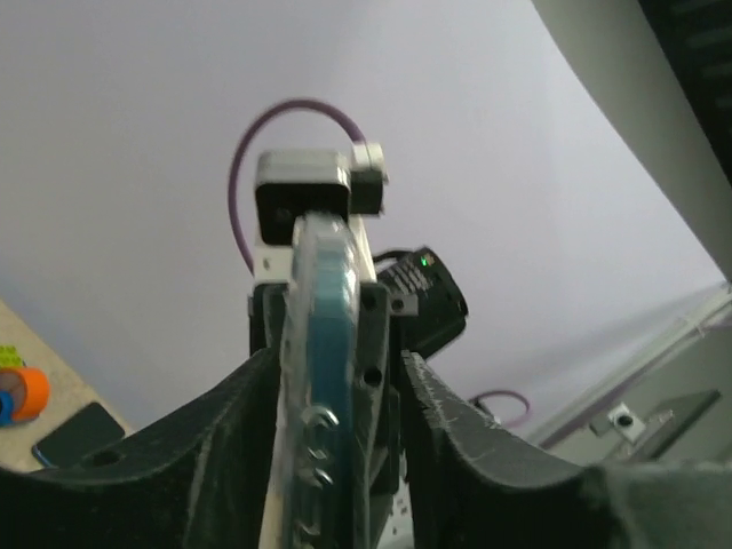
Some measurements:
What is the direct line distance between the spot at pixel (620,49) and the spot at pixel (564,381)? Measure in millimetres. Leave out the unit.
1901
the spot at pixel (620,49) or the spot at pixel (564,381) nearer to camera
spot at pixel (564,381)
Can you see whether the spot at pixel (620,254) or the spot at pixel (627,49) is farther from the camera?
spot at pixel (627,49)
